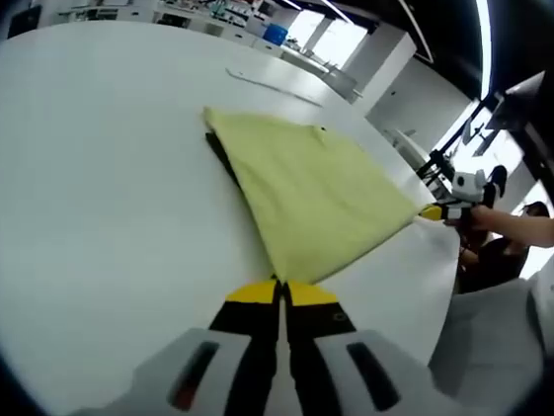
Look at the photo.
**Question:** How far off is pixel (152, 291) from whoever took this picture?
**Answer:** Roughly 97 millimetres.

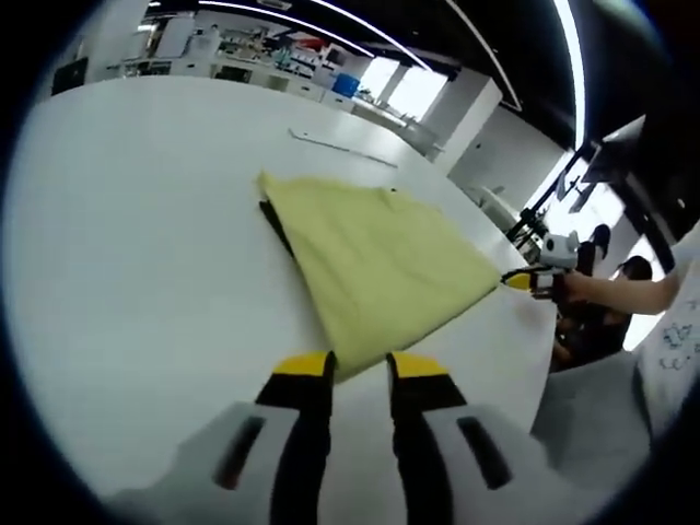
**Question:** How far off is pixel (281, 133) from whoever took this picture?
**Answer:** Roughly 381 millimetres.

